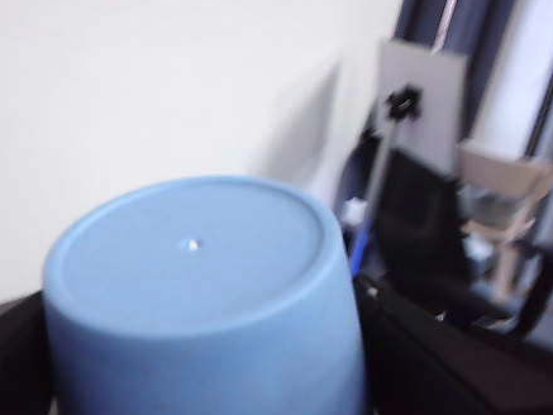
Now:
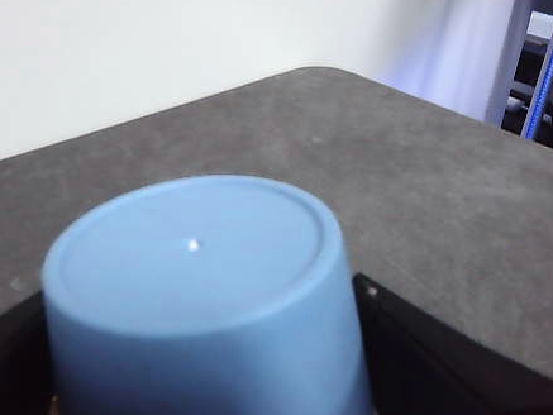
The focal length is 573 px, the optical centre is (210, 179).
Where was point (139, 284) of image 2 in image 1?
moved
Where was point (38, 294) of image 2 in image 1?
on the gripper
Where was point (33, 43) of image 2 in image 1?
out of view
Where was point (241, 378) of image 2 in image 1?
moved
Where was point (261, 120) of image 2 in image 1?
hidden
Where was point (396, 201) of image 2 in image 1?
hidden
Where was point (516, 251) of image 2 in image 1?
out of view
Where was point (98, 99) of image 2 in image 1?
out of view
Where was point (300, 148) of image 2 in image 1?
hidden
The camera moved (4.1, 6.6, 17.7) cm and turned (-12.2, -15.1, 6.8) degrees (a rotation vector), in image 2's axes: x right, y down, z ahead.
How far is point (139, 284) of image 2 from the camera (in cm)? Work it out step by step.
In image 1: it moved, so can't triangulate
Depth by eye ≈ 9.5 cm
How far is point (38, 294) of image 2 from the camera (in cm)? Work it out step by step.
In image 1: it moves with the camera, so can't triangulate
Depth by eye ≈ 12.0 cm
